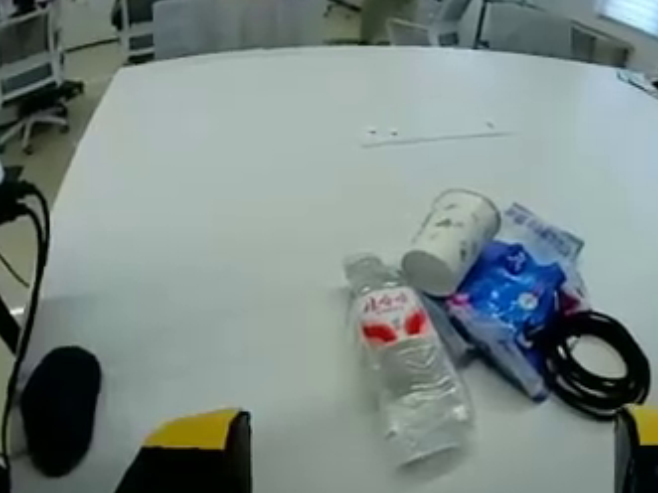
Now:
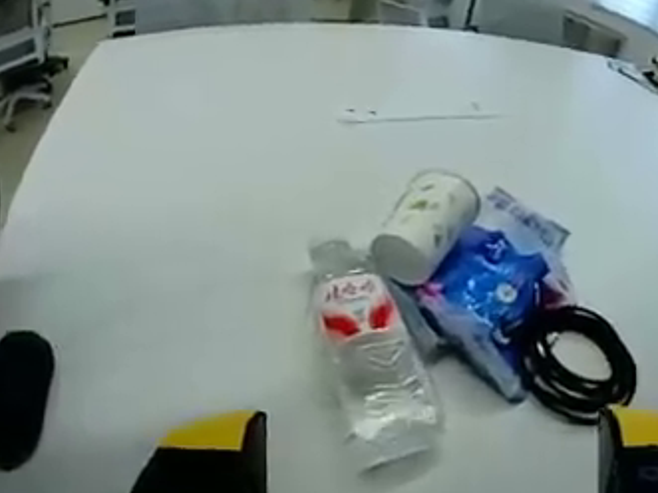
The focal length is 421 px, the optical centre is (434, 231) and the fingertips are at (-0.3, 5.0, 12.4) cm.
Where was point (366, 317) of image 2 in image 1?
[402, 325]
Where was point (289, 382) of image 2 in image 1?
[330, 387]
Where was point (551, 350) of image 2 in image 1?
[571, 353]
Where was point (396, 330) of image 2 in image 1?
[429, 337]
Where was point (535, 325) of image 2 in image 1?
[555, 329]
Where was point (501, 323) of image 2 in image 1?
[525, 328]
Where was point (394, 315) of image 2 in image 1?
[427, 323]
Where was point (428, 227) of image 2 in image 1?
[454, 243]
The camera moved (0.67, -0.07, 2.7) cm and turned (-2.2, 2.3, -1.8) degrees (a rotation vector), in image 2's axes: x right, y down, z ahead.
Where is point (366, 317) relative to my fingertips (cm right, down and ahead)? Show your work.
In image 1: (402, 325)
Lens distortion: small
With the camera's turn undone = (402, 325) rotated by (2.2, -2.3, 1.8) degrees = (383, 307)
Shift in x = 383 − 366 = 17 px
Pixels from centre = 383 − 434 = -51 px
Depth = (focal length × move right − pixels from centre × move ahead) ÷ shift = (421 × 0.67 − (-51) × 2.7) ÷ 17 = (282.07 − (-137.7)) ÷ 17 = 419.77 ÷ 17 = 24.7 cm
Right of the camera = (x − centre x) × depth ÷ focal length = (366 − 434) × 24.7 ÷ 421 = -4.0 cm
Down from the camera = (y − centre y) × depth ÷ focal length = (317 − 231) × 24.7 ÷ 421 = 5.0 cm
Offset = (right, down, depth) − fingertips = (-4.0, 5.0, 24.7) − (-0.3, 5.0, 12.4) = (-3.7, 0.0, 12.3) cm
Between the fingers? no
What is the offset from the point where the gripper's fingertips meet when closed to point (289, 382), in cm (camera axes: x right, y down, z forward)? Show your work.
In image 1: (330, 387)
Lens distortion: too large to triangulate
Depth by eye ≈ 25.3 cm
Right of the camera ≈ -9.6 cm
Down from the camera ≈ 9.9 cm
Offset = (right, down, depth) − fingertips = (-9.6, 9.9, 25.3) − (-0.3, 5.0, 12.4) = (-9.3, 4.9, 12.9) cm
Between the fingers? no
